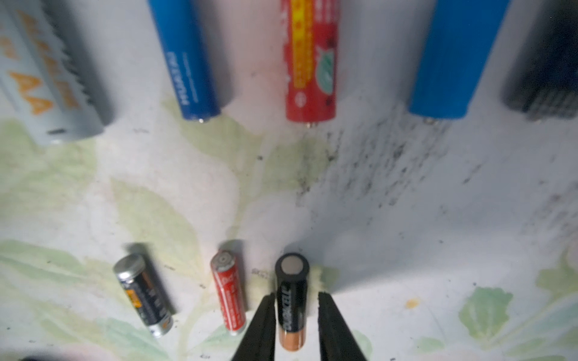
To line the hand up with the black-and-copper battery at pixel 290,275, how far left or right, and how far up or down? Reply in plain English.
Needs 1 mm left and 24 mm up to point at the black-and-copper battery at pixel 290,275.
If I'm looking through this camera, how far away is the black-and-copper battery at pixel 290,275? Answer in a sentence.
The black-and-copper battery at pixel 290,275 sits about 78 mm away.
